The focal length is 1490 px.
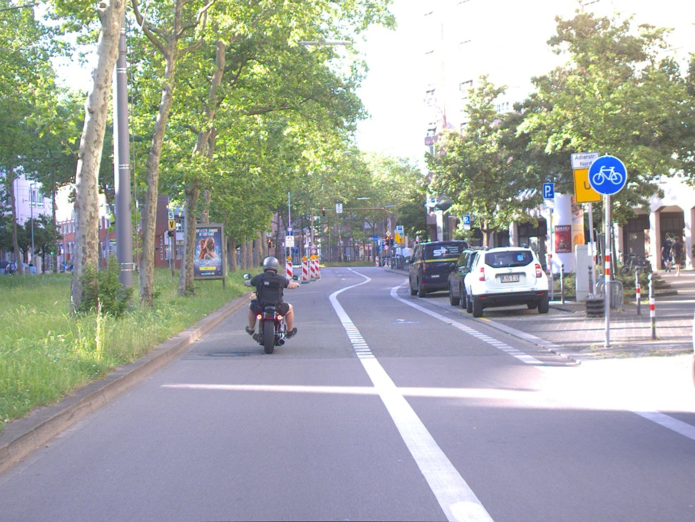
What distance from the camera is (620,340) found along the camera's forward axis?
26.1 m

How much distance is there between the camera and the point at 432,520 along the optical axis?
868cm

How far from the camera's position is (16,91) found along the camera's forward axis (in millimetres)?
61359

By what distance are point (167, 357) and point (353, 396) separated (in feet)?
18.8

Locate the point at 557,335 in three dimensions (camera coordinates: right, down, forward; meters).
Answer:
(4.02, 1.42, 28.61)

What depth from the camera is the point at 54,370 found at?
15.2 meters

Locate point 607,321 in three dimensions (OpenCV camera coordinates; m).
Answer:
(5.55, 1.29, 31.90)

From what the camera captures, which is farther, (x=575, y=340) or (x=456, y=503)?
(x=575, y=340)

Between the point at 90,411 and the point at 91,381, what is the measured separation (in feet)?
6.59

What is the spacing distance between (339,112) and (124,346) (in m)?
38.0

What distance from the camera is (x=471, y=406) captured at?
1568 cm

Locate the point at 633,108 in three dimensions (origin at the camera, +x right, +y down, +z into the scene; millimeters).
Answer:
(6973, -3684, 36380)

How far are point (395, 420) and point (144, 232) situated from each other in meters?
17.7

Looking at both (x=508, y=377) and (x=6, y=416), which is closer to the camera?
(x=6, y=416)

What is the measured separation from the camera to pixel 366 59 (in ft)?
163

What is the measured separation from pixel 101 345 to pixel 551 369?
644cm

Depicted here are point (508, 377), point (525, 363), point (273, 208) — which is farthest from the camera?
point (273, 208)

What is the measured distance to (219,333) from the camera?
3118 cm

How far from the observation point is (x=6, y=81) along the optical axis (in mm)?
60696

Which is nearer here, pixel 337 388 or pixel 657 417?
pixel 657 417

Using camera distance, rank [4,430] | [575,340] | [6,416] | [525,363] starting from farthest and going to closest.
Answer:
[575,340] > [525,363] > [6,416] > [4,430]

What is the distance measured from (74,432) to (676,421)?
5.65 m

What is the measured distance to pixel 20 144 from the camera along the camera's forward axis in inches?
2840
